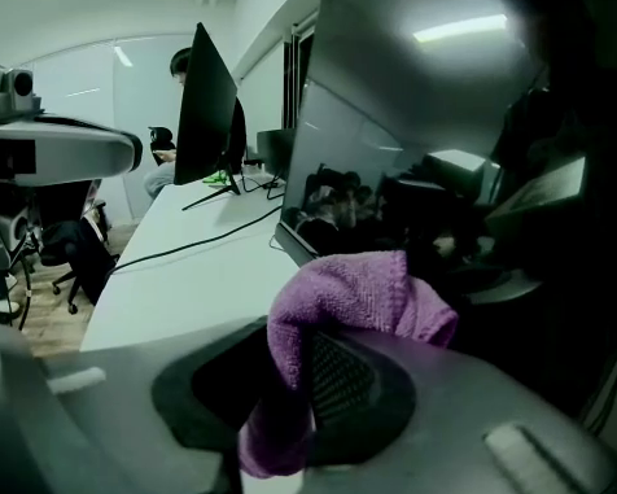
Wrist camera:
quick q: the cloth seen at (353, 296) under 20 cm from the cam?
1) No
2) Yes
2)
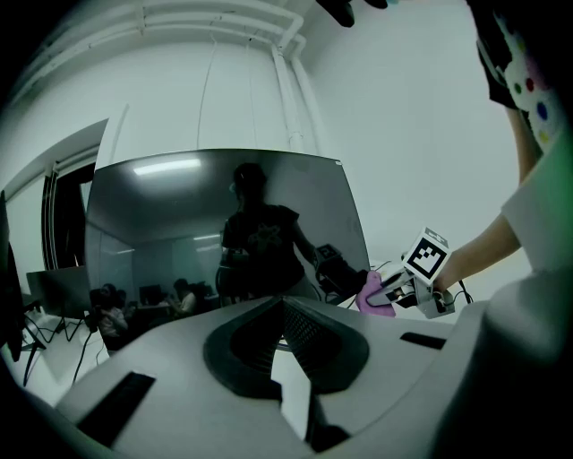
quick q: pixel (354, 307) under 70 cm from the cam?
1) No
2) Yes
2)
